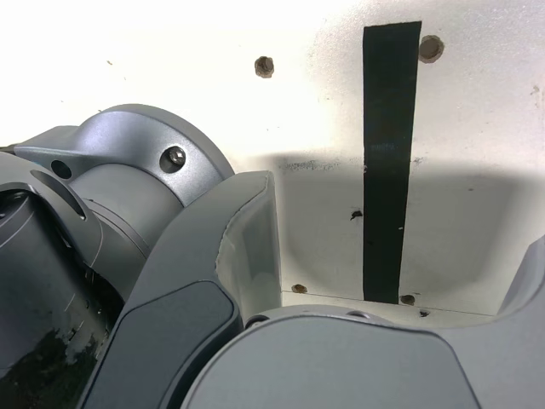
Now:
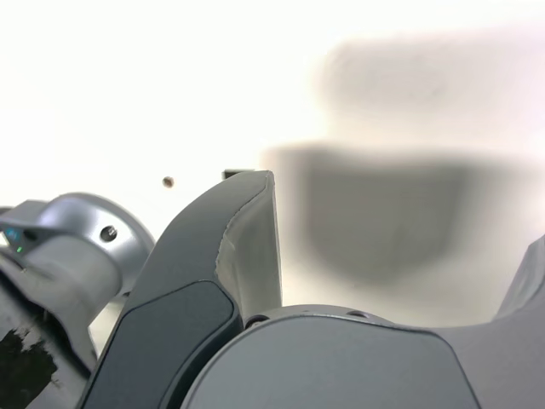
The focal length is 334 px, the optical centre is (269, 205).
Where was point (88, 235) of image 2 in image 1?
[144, 163]
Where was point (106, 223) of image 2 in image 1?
[167, 146]
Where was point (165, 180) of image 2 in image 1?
[259, 64]
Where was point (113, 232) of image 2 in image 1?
[179, 157]
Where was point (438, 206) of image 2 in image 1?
out of view
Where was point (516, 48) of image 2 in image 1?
out of view
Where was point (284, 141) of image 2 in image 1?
out of view
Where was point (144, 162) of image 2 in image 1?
[225, 37]
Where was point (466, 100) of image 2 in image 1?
out of view
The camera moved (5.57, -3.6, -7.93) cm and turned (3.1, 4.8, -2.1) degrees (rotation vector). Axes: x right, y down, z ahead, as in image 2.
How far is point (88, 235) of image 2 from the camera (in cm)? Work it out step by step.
Match in image 1: (144, 163)
Lens distortion: small
Corrected for the turn = (144, 163) rotated by (-3.1, -4.8, 2.1) degrees = (113, 175)
Parallax in y = 175 - 235 = -60 px
Pixels from centre = 175 - 205 = -30 px
Depth = (focal length · move down - pixels from centre · move ahead) / parallax = (334 · (-3.6) - (-30) · (-7.93)) / (-60) = (-1202.4 - 237.9) / (-60) = -1440.3 / (-60) = 24.0 cm
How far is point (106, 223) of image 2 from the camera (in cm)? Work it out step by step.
Match in image 1: (167, 146)
Lens distortion: small
Corrected for the turn = (167, 146) rotated by (-3.1, -4.8, 2.1) degrees = (139, 159)
Parallax in y = 159 - 223 = -64 px
Pixels from centre = 159 - 205 = -46 px
Depth = (focal length · move down - pixels from centre · move ahead) / parallax = (334 · (-3.6) - (-46) · (-7.93)) / (-64) = (-1202.4 - 364.78) / (-64) = -1567.18 / (-64) = 24.5 cm
